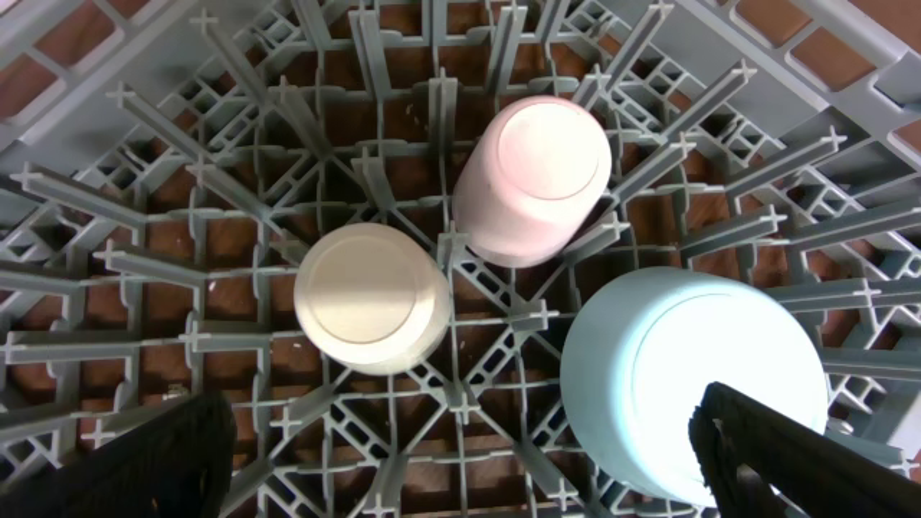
does the pale pink cup at x=536, y=174 fall within 20 centimeters of gripper tips
A. No
B. Yes
B. Yes
does the white cup at x=371, y=300 fall within 20 centimeters of gripper tips
A. Yes
B. No
A. Yes
